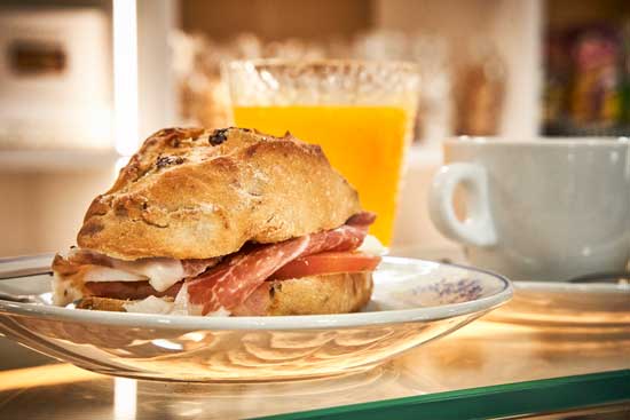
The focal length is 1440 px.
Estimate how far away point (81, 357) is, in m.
0.436
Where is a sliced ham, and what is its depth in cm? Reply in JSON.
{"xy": [266, 263], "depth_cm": 49.3}
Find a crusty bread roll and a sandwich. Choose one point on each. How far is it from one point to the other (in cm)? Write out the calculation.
Crusty bread roll: pixel (288, 295), depth: about 49.7 cm
Sandwich: pixel (222, 232), depth: about 48.1 cm
Offset in the image plane: about 3.1 cm
Depth offset = 49.7 - 48.1 = 1.6 cm
Total distance = sqrt(offset in the image plane^2 + depth offset^2) = sqrt(3.1^2 + 1.6^2) = 3.5 cm
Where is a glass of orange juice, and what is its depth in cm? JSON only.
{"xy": [336, 117], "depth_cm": 73.0}
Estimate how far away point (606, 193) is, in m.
0.661
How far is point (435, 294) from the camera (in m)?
0.538
